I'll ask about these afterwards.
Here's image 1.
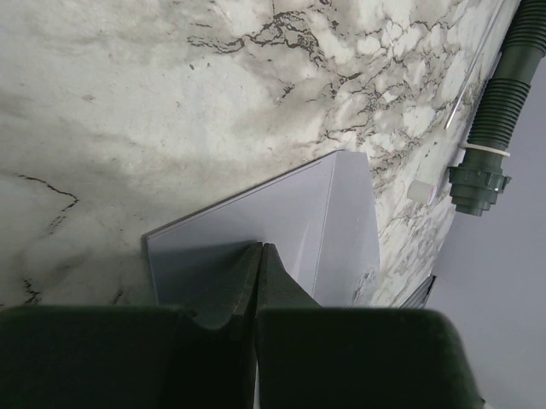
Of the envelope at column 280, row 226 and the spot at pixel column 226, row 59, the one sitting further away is the envelope at column 280, row 226.
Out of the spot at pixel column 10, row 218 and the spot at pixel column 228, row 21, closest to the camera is the spot at pixel column 10, row 218.
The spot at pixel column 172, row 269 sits 11.6 cm from the camera.
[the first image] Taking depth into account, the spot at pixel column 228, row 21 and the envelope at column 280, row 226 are 9.1 cm apart.
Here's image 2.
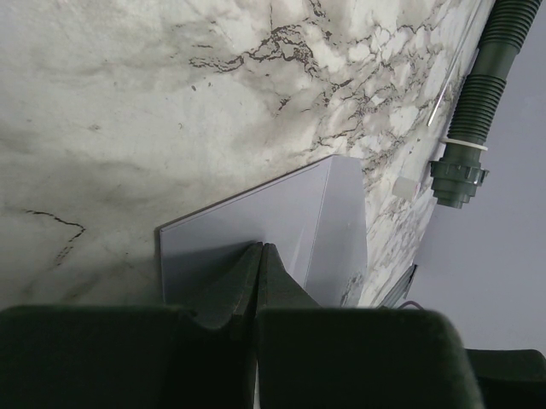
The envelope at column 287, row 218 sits 16.5 cm from the camera.
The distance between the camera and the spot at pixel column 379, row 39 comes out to 17.7 cm.
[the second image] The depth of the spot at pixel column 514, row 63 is 59.8 cm.
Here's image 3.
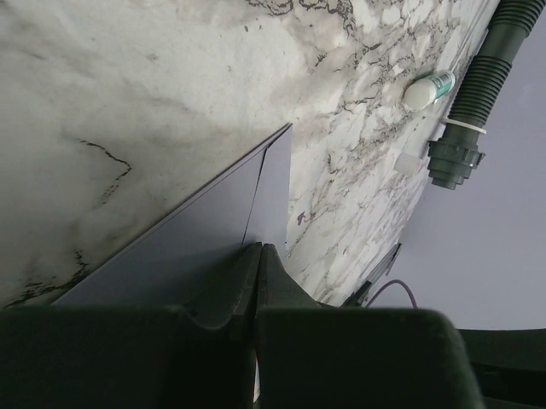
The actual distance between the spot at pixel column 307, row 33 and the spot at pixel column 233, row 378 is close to 10.4 cm.
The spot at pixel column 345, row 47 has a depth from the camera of 13.6 cm.
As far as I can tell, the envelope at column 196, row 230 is 11.0 cm from the camera.
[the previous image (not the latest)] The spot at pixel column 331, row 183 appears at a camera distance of 19.3 cm.
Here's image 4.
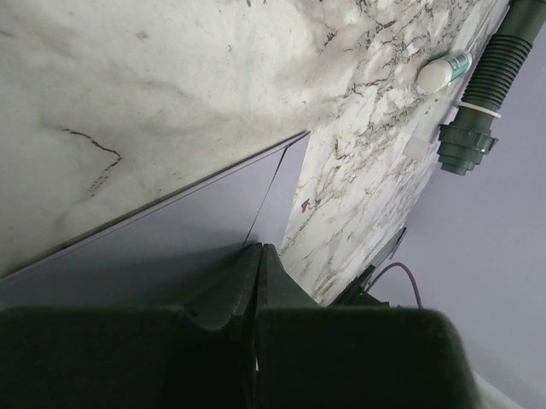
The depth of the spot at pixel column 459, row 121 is 41.0 cm.
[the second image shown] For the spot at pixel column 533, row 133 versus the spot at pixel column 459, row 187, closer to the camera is the spot at pixel column 459, row 187.
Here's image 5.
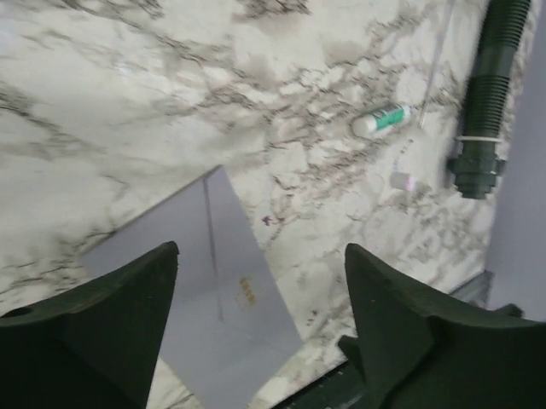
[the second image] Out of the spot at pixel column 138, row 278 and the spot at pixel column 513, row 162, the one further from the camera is the spot at pixel column 513, row 162.
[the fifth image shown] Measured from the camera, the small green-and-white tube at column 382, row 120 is 32.5 cm away.
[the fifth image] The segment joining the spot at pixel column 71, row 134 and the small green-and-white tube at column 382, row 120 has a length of 26.3 cm.
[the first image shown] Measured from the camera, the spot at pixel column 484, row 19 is 30.5 cm away.
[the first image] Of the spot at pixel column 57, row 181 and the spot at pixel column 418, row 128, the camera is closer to the spot at pixel column 57, row 181.
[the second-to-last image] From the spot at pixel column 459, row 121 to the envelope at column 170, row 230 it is 42.2 cm.
